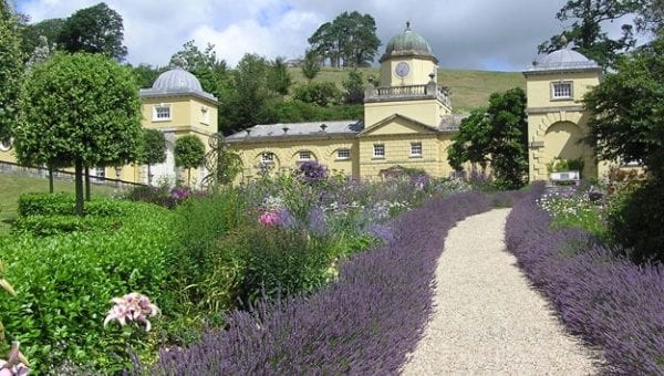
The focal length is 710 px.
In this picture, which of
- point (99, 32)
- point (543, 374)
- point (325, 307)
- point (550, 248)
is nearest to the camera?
point (325, 307)

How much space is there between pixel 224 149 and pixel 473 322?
15.9 m

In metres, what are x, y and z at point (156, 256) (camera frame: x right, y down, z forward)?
(-1.55, 0.60, 6.33)

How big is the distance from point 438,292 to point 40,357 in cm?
574

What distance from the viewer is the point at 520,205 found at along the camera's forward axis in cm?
2020

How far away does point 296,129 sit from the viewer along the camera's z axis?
4878 cm

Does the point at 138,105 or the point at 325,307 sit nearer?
the point at 325,307

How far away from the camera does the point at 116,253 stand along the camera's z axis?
5.76 meters

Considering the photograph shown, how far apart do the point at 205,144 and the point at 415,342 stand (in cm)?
3911

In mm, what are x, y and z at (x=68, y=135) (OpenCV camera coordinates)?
(-5334, -1062, 14430)

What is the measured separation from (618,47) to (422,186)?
32319 millimetres

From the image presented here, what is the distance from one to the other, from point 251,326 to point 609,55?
4846 cm

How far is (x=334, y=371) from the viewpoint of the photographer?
3.83 metres

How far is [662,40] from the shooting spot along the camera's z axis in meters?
22.2

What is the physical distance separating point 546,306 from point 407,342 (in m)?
3.26

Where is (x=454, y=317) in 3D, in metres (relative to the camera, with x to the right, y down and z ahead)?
(1.32, 1.40, 7.70)

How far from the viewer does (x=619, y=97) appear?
89.1 feet

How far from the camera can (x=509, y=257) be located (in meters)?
12.4

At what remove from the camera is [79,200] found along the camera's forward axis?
15109mm

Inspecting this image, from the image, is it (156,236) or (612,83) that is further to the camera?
(612,83)

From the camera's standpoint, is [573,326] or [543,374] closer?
[543,374]

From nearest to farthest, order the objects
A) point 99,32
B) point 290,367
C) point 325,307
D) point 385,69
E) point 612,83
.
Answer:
1. point 290,367
2. point 325,307
3. point 612,83
4. point 385,69
5. point 99,32

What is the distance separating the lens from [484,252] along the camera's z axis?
42.8 feet
